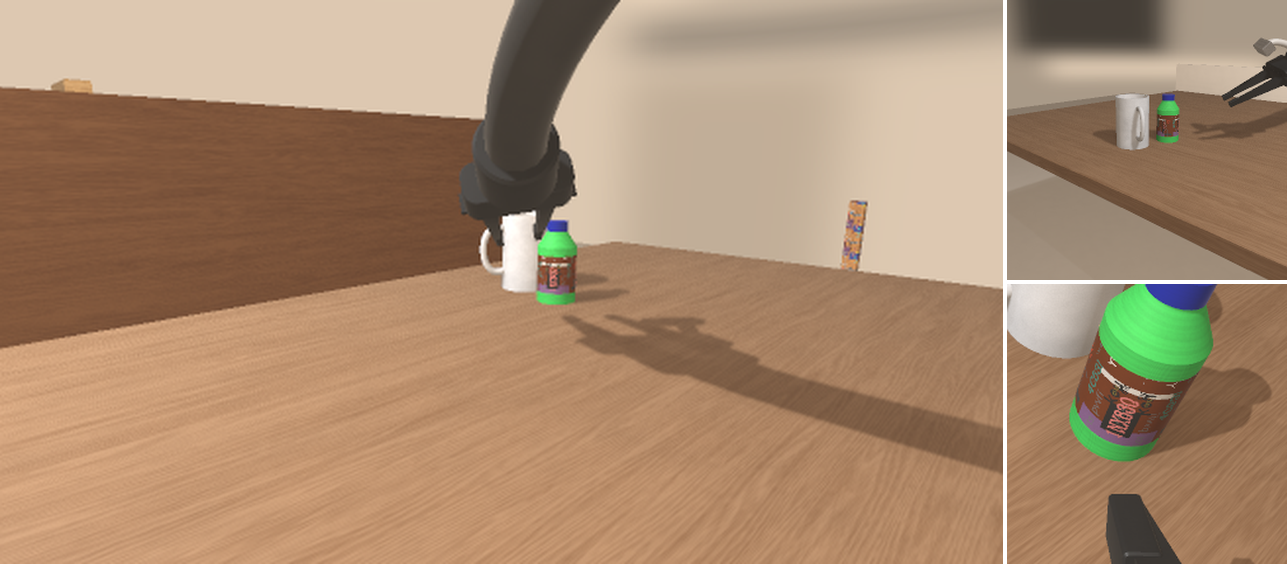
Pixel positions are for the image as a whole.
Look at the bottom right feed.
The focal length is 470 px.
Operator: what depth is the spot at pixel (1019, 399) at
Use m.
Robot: Maybe 0.272 m.
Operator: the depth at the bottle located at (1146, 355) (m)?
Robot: The camera is 0.211 m from the bottle located at (1146, 355).
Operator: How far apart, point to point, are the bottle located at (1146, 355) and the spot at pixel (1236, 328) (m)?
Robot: The distance is about 0.203 m.
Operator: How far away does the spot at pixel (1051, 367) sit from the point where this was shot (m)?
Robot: Roughly 0.298 m.
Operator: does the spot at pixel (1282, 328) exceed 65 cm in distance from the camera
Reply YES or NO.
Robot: NO
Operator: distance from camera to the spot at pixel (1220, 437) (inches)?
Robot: It's 12.2 in away.
